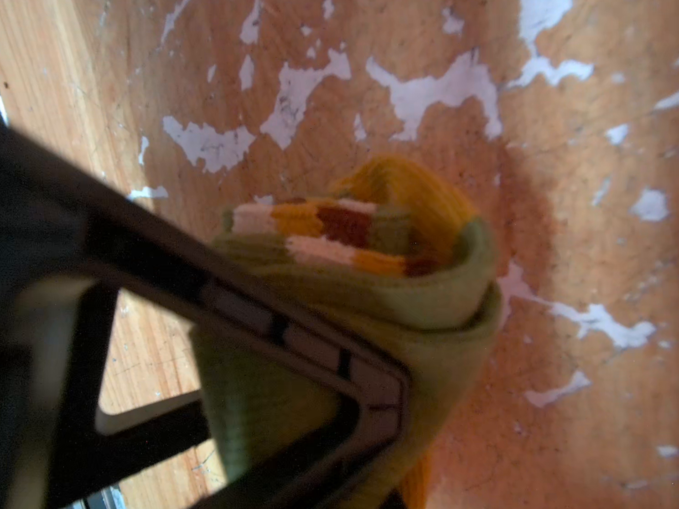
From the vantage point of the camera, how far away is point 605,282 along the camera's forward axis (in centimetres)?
7.9

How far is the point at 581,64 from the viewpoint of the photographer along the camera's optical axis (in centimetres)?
7.2

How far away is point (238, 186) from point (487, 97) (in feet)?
0.25

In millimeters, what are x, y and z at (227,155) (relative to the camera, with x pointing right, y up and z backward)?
(-39, 32, -102)

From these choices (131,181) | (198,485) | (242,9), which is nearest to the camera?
(242,9)

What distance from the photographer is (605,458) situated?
87mm

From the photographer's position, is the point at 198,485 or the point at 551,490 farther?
the point at 198,485

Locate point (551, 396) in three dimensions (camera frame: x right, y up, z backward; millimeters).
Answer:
(56, -35, -88)

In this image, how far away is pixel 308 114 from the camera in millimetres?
91

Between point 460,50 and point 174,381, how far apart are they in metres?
0.15

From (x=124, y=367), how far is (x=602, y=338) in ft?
0.59

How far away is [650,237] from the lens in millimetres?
75

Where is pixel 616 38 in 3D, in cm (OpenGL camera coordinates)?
(5.8, 4.2, -7.0)

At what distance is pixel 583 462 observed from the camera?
89mm

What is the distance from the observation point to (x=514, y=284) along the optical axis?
8.5 cm

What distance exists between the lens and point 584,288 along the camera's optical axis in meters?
0.08

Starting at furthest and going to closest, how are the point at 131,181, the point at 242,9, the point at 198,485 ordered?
the point at 198,485 → the point at 131,181 → the point at 242,9

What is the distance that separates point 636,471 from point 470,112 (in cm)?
9.5

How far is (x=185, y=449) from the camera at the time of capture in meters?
0.08

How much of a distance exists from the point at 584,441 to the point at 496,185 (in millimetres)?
68

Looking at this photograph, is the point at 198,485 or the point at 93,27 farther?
the point at 198,485

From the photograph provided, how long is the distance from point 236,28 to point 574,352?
127mm

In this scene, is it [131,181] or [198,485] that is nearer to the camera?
[131,181]
